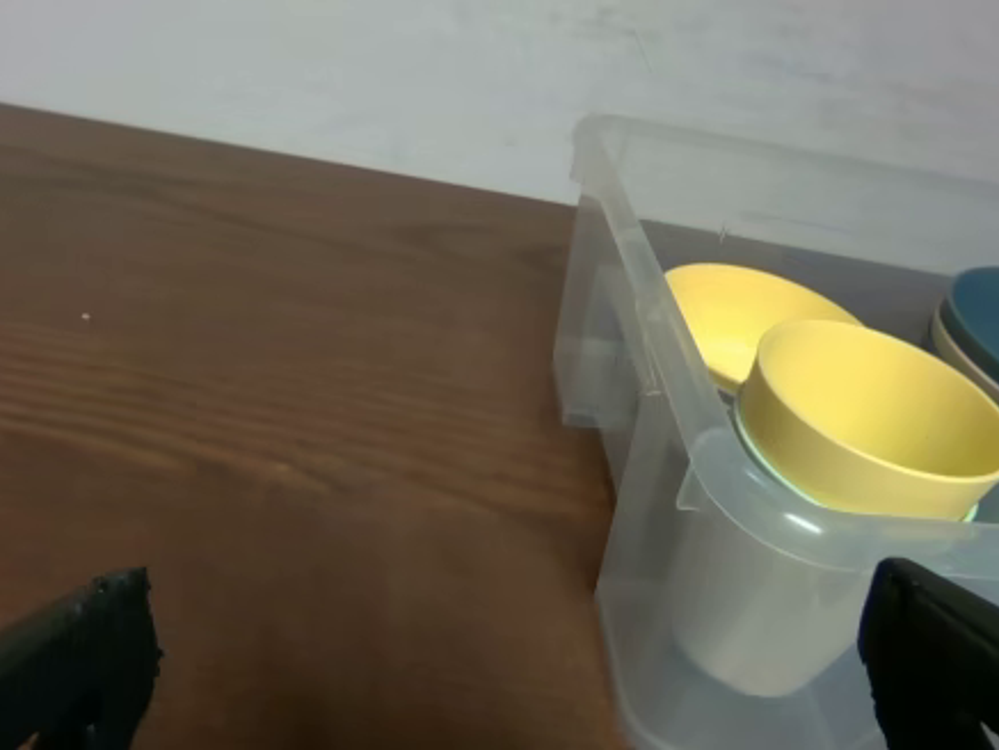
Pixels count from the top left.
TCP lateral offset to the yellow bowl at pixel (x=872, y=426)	right: 122mm
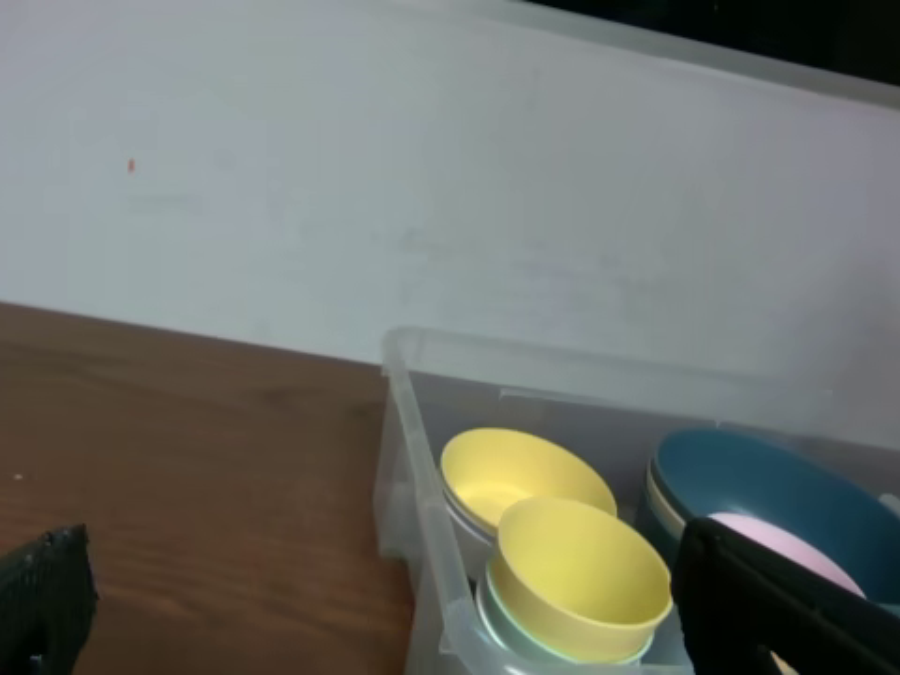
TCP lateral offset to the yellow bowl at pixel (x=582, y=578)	right: 98mm
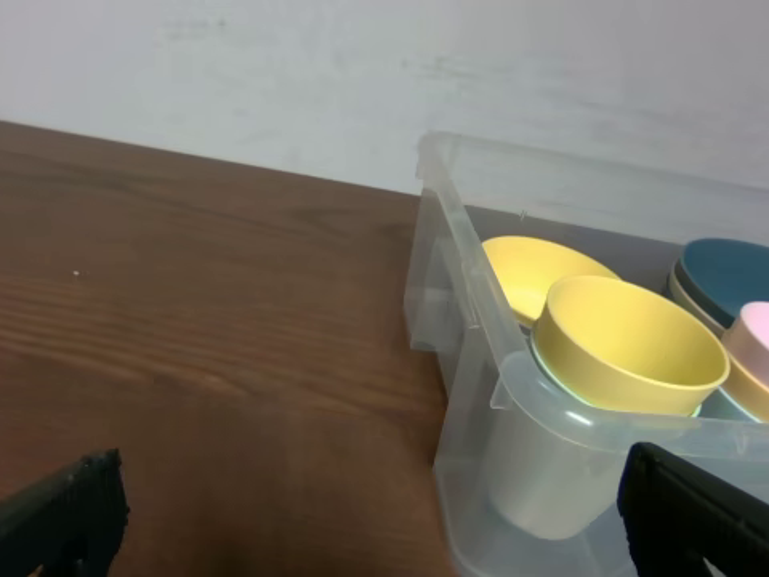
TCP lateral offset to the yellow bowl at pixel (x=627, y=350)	right: 123mm
